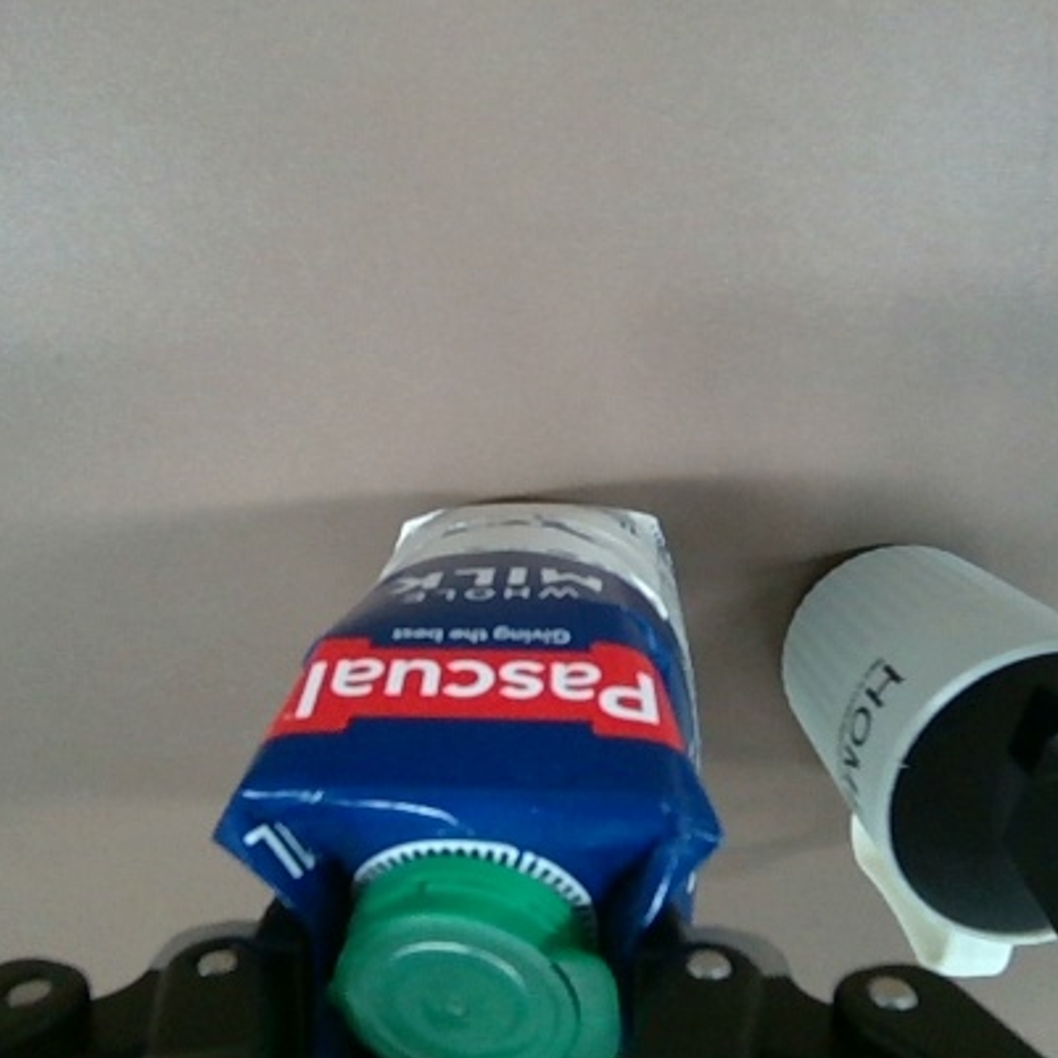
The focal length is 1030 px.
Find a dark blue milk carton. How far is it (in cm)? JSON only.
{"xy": [484, 737], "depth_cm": 13.3}
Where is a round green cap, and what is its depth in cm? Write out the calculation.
Location: (478, 995)
Edges: (333, 974), (610, 974)
Span in the image = 610 - 333 = 277 px
Physical span ≈ 3.3 cm
Distance from the camera = focal length · physical span / span in the image = 1030 · 3.3 / 277 = 12.3 cm
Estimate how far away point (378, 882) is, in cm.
12.4
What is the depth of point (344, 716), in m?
0.14
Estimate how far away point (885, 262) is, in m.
0.31
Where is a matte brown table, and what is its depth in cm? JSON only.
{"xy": [484, 178], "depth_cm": 29.5}
